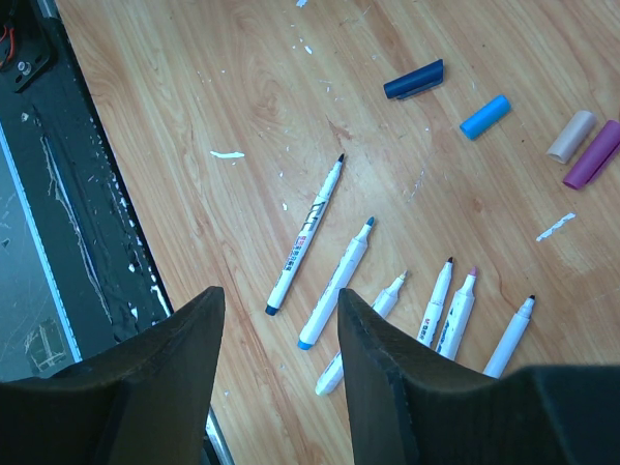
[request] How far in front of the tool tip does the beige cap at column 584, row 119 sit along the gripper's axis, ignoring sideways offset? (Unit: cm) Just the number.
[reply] 13
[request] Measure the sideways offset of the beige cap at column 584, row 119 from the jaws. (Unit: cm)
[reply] right 18
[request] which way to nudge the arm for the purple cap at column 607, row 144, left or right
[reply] right
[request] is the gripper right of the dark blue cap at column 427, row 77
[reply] no
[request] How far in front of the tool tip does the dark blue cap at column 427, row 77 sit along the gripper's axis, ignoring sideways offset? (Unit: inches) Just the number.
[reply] 7
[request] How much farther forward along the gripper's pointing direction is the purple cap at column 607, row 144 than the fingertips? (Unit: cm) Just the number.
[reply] 11
